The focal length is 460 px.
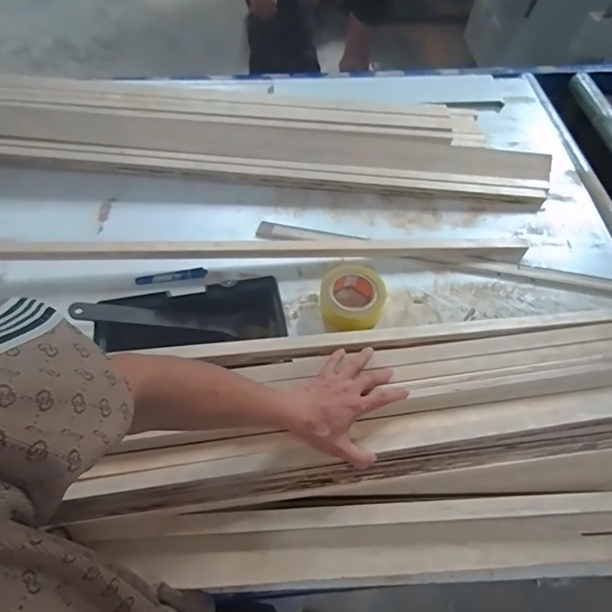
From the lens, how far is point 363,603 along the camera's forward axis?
1.241 meters

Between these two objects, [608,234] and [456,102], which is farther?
[456,102]

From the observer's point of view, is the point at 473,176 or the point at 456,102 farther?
the point at 456,102

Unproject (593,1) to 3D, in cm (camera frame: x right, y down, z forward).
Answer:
(120.2, -127.2, 188.9)

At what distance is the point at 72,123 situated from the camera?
106.7cm

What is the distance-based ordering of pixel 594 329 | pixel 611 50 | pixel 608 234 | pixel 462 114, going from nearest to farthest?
pixel 594 329
pixel 608 234
pixel 462 114
pixel 611 50

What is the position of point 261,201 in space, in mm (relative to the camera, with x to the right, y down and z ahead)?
(-98, -232, 1007)

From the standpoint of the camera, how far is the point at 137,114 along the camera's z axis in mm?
1081

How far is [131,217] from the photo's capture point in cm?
101.5

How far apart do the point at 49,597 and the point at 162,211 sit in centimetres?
89.1

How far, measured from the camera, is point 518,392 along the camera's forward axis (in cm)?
66.9

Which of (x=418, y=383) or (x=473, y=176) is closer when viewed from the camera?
(x=418, y=383)

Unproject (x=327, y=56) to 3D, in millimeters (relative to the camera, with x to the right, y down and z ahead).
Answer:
(119, -1352, 2461)

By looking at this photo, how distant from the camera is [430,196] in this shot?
3.361 ft

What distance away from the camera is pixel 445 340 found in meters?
0.718

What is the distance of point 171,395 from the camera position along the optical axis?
410 millimetres

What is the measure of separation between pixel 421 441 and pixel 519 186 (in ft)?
2.264

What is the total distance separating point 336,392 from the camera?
1.961 ft

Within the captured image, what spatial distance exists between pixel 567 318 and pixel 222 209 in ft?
2.324

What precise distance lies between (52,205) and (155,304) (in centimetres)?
46.7

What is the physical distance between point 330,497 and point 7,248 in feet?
2.442

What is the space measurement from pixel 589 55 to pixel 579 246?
3.463ft

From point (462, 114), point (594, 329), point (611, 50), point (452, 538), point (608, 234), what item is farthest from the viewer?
point (611, 50)
